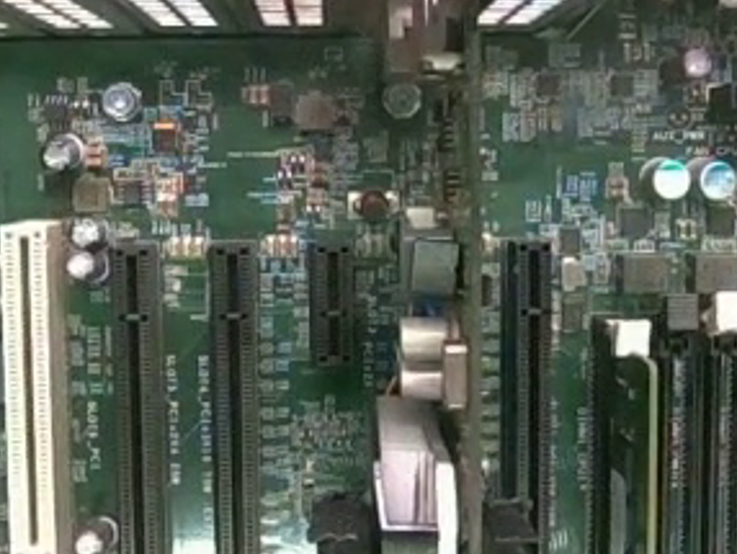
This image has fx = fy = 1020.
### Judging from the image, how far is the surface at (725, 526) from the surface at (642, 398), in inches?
About 1.9 inches.

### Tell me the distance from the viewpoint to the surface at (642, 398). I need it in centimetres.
About 19.4 centimetres.

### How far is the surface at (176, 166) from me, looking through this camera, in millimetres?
About 211 millimetres.

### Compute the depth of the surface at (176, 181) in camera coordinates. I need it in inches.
About 8.3 inches.

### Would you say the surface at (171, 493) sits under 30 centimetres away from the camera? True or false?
True.

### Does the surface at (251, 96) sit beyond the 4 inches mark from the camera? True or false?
True.

